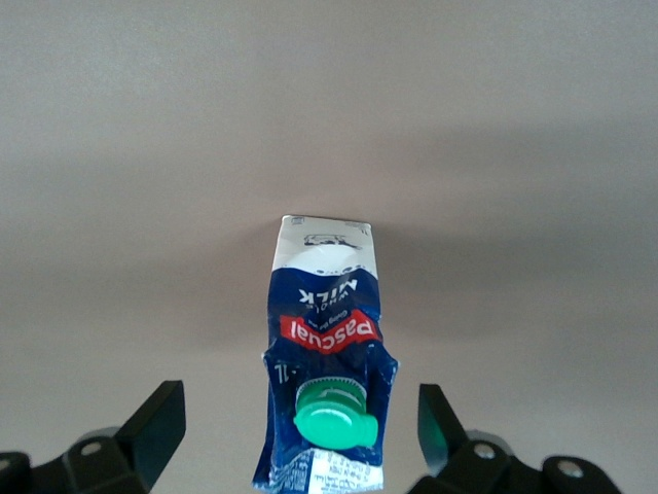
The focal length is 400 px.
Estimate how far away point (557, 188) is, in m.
0.319
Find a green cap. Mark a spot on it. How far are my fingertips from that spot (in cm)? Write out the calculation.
Where the fingertips would meet: at (305, 393), depth ~ 16.4 cm
Green cap: at (332, 419), depth ~ 16.2 cm
Forward = object depth - fingertip depth = 16.2 - 16.4 = -0.2 cm
Right of the fingertips ~ 1.1 cm
Down from the fingertips ~ 1.0 cm
Distance = sqrt(forward**2 + right**2 + down**2) = sqrt((-0.2)**2 + 1.1**2 + 1.0**2) = 1.5 cm
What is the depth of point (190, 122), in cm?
30.7
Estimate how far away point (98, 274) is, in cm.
35.9
